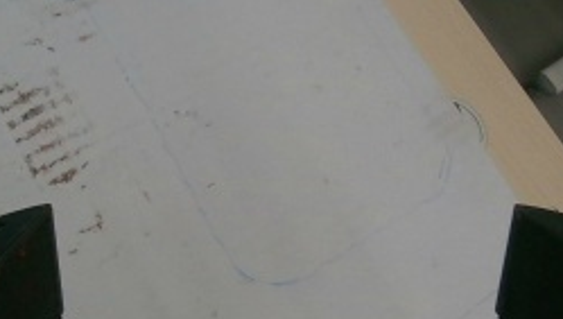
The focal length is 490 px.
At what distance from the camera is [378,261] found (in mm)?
311

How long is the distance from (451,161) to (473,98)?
2.80 inches

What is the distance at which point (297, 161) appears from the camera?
321mm

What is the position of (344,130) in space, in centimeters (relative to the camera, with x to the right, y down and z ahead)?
(4.2, -1.9, 34.0)

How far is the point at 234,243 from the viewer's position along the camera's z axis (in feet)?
0.947

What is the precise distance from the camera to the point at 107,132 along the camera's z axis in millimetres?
291

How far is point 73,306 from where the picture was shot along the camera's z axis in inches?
9.83

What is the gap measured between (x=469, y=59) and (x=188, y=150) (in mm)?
243

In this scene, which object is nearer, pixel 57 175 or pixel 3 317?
pixel 3 317

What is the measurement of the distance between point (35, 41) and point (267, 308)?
218 mm

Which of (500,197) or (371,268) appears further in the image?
(500,197)

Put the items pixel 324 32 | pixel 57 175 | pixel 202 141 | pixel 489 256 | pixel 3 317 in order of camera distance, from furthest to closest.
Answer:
pixel 324 32 > pixel 489 256 > pixel 202 141 > pixel 57 175 > pixel 3 317

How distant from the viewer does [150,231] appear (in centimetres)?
27.7

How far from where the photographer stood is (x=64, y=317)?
0.246 metres

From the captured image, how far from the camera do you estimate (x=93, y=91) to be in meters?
0.298

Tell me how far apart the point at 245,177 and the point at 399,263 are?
0.364 ft

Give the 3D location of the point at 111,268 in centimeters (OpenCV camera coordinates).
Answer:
(-9.5, 6.0, 26.3)

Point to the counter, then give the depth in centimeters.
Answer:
(227, 62), 33.3 centimeters
